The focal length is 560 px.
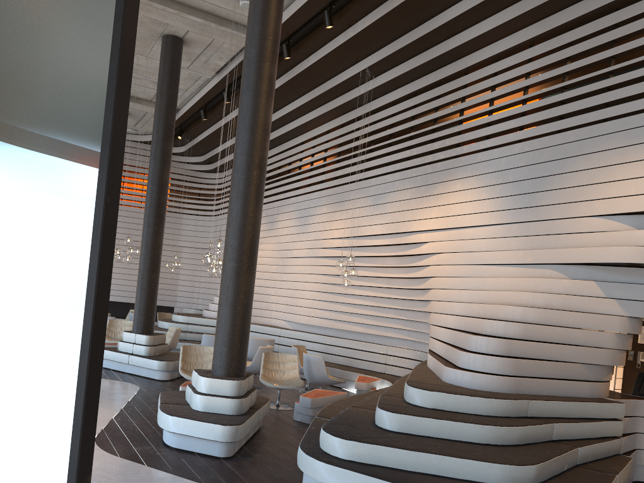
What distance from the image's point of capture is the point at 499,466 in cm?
407

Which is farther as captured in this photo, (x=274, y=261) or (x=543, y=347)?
(x=274, y=261)

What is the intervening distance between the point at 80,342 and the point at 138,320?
8.87 meters

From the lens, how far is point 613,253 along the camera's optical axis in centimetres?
588

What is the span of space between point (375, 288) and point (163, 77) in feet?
17.5

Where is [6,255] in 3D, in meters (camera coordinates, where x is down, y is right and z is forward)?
(0.04, -0.78, 1.38)

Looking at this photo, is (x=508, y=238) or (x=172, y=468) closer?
(x=172, y=468)

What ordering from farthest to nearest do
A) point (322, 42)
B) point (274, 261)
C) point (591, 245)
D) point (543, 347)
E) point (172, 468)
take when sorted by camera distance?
point (274, 261), point (322, 42), point (591, 245), point (543, 347), point (172, 468)

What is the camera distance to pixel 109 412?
6604mm

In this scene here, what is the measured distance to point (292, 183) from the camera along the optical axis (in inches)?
518

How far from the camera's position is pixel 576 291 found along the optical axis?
6181 millimetres

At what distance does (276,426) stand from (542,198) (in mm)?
4320

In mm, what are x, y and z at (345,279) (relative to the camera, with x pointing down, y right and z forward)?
(638, 399, 9250)

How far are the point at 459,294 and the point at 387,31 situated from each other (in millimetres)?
4144

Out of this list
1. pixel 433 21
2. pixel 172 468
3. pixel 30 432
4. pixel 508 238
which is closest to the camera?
pixel 30 432

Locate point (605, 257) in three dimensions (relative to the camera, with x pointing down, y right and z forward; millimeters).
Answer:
(175, 3003, 5947)

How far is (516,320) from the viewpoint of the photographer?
613cm

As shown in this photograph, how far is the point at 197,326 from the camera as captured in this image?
12973mm

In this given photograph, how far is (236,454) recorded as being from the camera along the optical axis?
17.8ft

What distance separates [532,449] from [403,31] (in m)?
6.43

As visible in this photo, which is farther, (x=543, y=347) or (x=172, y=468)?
(x=543, y=347)

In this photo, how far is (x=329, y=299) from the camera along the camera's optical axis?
444 inches

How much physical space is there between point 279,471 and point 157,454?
3.91 ft
